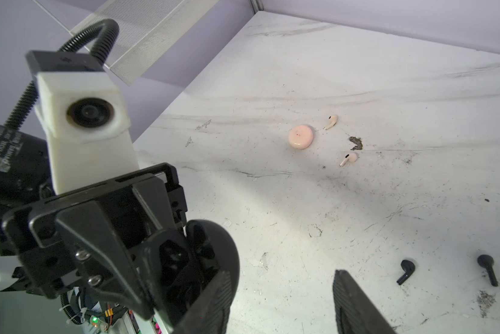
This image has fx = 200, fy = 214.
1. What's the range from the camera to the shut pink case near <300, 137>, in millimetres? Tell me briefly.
Somewhere near 397mm.
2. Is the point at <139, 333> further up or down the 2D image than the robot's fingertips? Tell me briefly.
In the 2D image, the point at <139, 333> appears further down.
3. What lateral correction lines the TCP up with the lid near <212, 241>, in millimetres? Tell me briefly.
Just about 36mm to the left.
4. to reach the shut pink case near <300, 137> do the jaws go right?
yes
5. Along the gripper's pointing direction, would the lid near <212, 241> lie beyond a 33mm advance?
no
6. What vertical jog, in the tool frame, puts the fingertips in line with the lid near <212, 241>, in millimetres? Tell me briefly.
Around 8mm up, I think.
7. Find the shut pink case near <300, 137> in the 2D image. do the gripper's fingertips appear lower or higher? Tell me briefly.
The gripper's fingertips are lower in the 2D image.
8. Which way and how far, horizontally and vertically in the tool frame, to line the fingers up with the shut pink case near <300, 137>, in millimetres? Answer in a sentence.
The gripper should go 39mm to the right and 41mm down.
